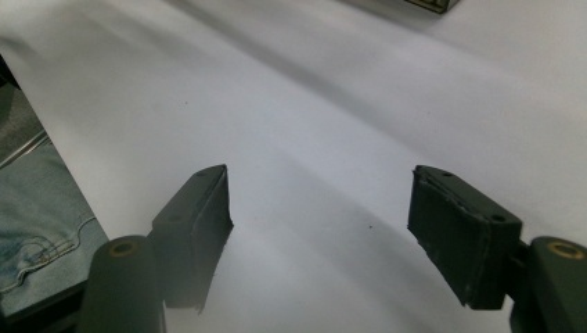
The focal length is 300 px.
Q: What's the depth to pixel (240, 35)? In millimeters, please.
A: It's about 207 millimeters away.
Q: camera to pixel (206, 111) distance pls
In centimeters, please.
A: Close to 18.1 centimeters.
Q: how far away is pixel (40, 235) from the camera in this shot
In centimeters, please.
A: It's about 25.1 centimeters away.
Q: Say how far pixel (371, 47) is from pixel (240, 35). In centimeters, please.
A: My estimate is 9.0 centimeters.
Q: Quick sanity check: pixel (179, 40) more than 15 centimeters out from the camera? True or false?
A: True.
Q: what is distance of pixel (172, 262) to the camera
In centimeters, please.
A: 6.8 centimeters or so.
